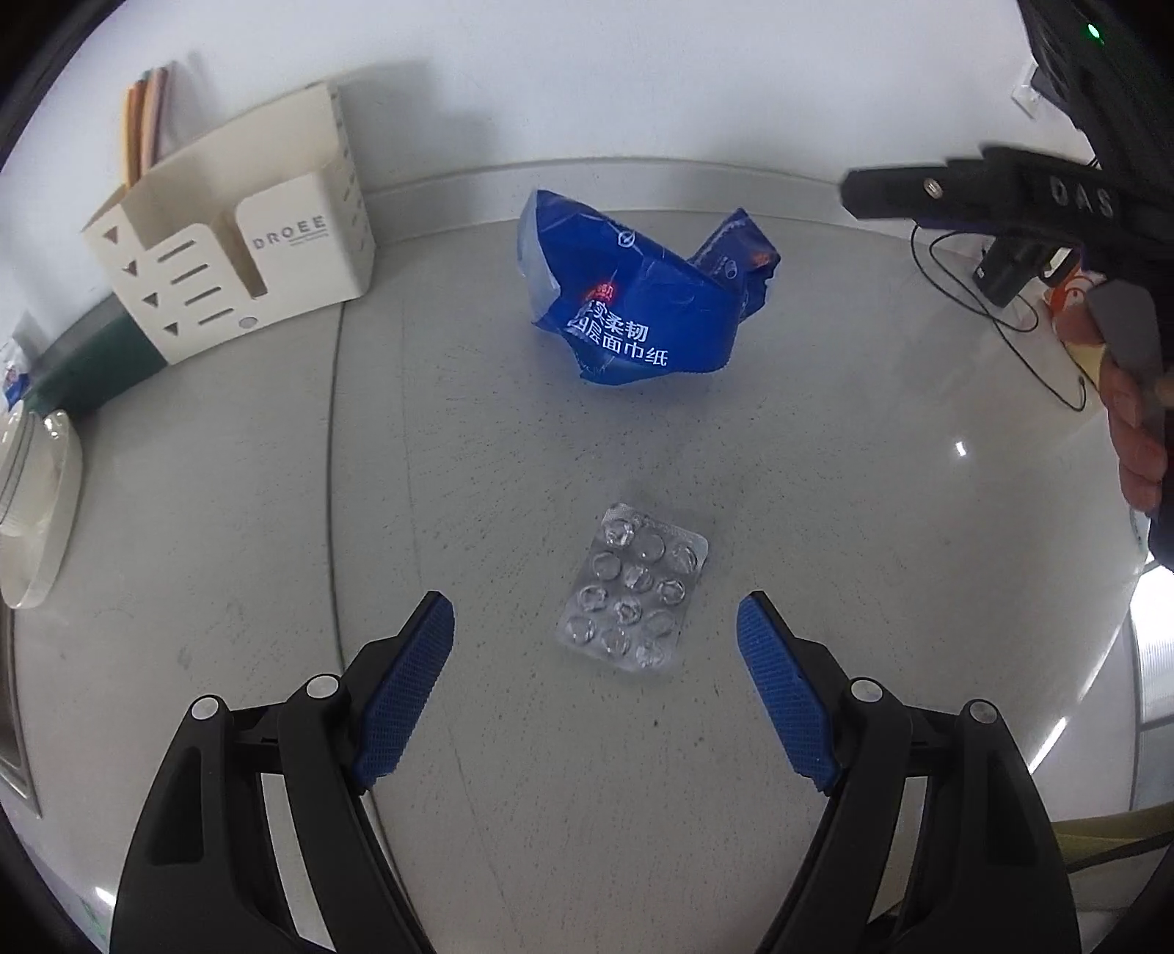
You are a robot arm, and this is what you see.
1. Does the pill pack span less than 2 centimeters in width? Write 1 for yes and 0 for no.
0
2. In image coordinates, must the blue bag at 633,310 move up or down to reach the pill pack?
Down.
